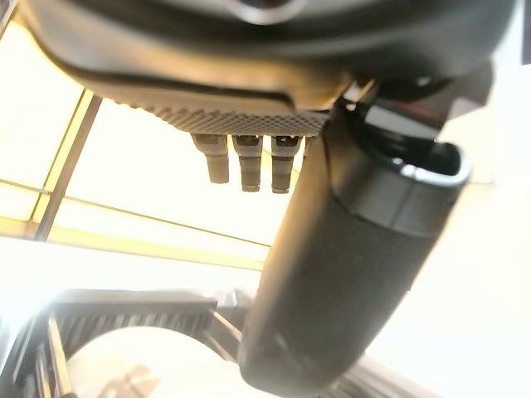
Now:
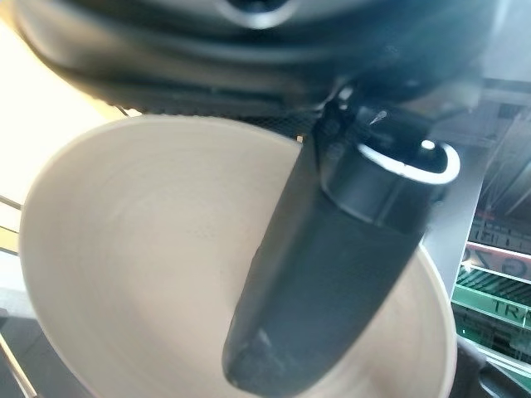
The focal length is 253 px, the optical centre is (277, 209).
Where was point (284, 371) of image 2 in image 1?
moved
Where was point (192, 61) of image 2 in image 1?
moved
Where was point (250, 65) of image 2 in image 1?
moved
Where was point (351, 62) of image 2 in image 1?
on the gripper
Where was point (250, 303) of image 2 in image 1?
moved
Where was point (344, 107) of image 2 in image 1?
moved
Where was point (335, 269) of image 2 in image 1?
moved
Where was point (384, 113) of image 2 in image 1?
moved
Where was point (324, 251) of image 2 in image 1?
moved
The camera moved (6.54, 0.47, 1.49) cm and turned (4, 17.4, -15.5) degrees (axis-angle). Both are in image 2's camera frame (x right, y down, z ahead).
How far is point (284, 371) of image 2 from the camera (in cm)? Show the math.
Match in image 1: it moved, so can't triangulate
Estimated depth ≈ 6.7 cm
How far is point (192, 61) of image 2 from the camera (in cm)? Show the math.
Match in image 1: it moved, so can't triangulate
Estimated depth ≈ 5.1 cm
